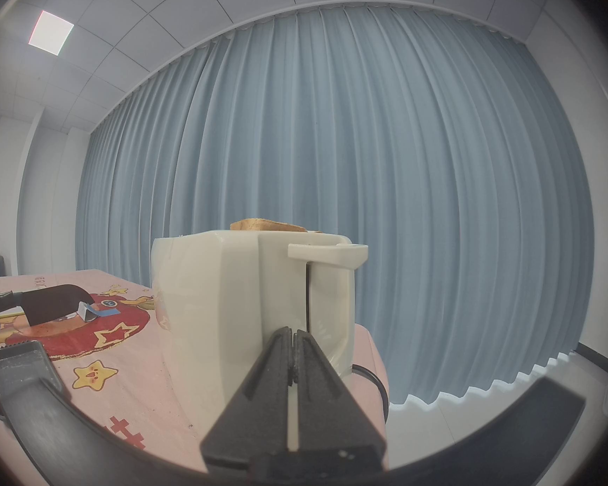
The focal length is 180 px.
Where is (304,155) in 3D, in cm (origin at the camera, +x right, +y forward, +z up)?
(0.7, 81.2, 41.7)

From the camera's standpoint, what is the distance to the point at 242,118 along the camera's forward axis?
887 mm

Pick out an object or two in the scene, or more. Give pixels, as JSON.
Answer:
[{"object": "lever", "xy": [328, 251]}]

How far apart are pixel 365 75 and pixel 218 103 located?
94.1 cm

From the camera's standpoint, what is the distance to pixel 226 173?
0.883 metres

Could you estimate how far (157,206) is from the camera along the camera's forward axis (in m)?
1.038

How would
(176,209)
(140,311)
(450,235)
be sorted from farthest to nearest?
1. (176,209)
2. (450,235)
3. (140,311)

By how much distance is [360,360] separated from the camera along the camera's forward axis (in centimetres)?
21.1

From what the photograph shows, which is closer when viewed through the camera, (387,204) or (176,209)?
(387,204)

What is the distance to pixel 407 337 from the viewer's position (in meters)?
0.769

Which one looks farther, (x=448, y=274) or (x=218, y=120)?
(x=218, y=120)

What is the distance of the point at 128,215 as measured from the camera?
1.156 metres

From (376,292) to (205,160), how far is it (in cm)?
118.4

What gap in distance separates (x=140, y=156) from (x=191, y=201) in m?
0.889

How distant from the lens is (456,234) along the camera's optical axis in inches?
27.82

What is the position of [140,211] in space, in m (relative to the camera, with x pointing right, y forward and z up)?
(-1.274, 1.102, 0.240)

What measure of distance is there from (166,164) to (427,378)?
84.30 inches

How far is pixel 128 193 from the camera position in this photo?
117.2 centimetres
